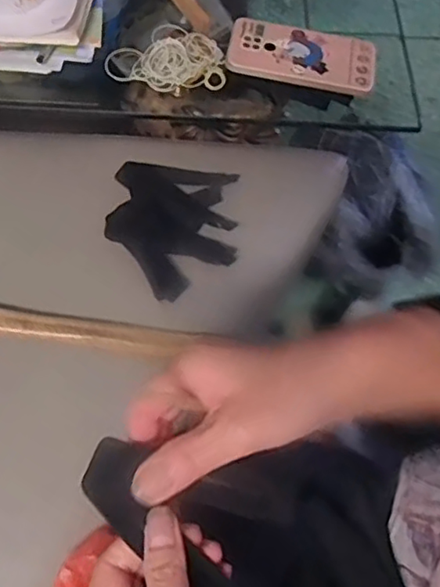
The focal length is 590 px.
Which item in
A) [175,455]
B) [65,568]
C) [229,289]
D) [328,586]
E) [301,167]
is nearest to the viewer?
[175,455]

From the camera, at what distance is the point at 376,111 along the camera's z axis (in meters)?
1.170

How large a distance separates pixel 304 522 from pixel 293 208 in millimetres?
320

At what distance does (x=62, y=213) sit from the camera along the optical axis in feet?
2.146

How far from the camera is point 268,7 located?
4.181 feet

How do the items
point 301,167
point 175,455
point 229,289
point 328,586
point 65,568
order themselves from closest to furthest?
point 175,455 → point 328,586 → point 65,568 → point 229,289 → point 301,167

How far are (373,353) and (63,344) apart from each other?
29.8 cm

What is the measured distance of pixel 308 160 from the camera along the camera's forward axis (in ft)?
2.191

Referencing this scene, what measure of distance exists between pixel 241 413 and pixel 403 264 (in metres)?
0.666

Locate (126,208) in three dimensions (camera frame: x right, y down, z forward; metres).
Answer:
(-0.096, -0.087, 0.592)

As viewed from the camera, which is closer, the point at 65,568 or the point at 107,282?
the point at 65,568

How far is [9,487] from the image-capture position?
501 mm

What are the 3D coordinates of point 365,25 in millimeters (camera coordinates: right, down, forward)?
(317, -583, 1245)

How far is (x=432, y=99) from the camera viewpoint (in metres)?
1.193

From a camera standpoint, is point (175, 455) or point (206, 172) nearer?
point (175, 455)

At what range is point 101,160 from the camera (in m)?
0.645

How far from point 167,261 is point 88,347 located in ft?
0.386

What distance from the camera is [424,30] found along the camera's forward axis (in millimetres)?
1283

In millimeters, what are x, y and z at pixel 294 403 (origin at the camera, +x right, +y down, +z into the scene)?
(36, 53, 314)

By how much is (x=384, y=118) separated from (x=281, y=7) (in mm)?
364

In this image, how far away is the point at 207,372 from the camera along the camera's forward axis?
313mm

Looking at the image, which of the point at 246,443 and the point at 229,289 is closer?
the point at 246,443

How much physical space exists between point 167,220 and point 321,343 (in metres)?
0.314
